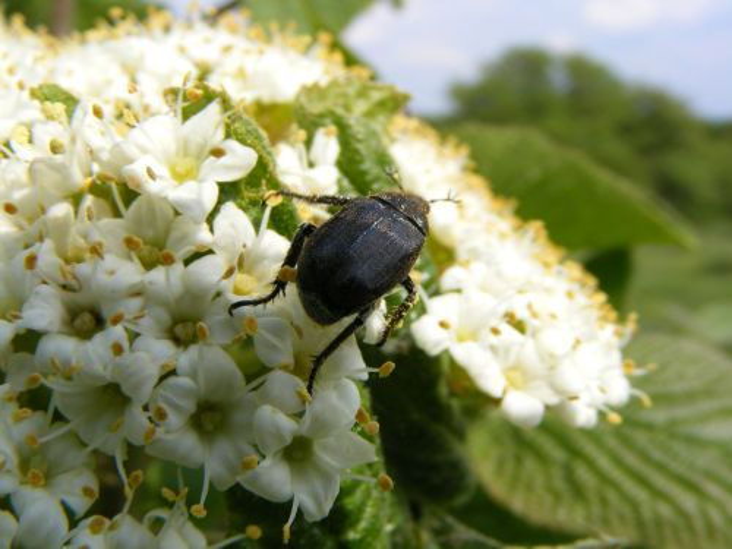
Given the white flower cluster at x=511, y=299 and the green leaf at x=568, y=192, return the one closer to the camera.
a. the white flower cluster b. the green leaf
a.
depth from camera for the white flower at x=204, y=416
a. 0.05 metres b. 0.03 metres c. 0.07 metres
c.
